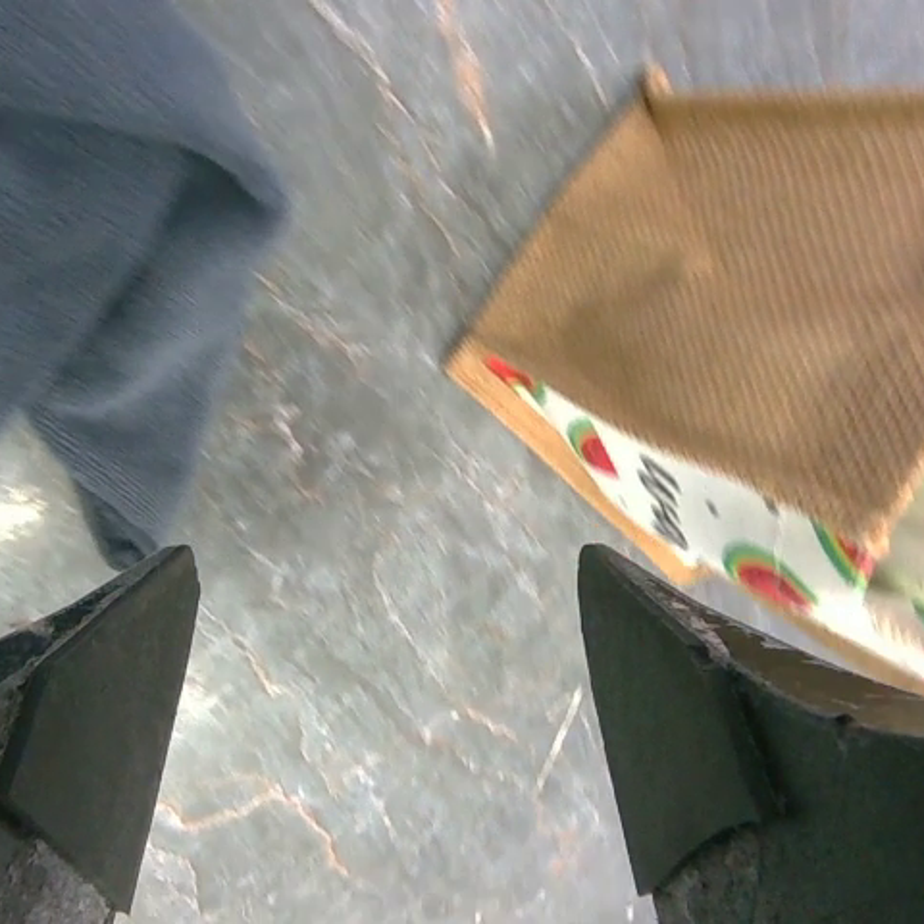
To reach the bag seen at (x=769, y=308), the hand has to go right.
Along where the gripper points, the separation between its tips and the bag seen at (x=769, y=308) is 3.3 in.
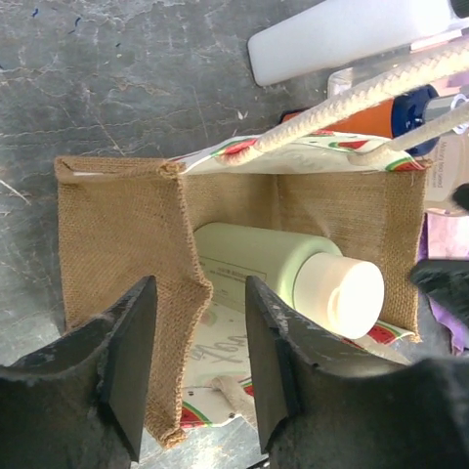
To reach the white bottle seen at (x=346, y=34), the hand has to go right.
Along where the gripper points, the separation between its tips and the white bottle seen at (x=346, y=34) is 7.9 in.
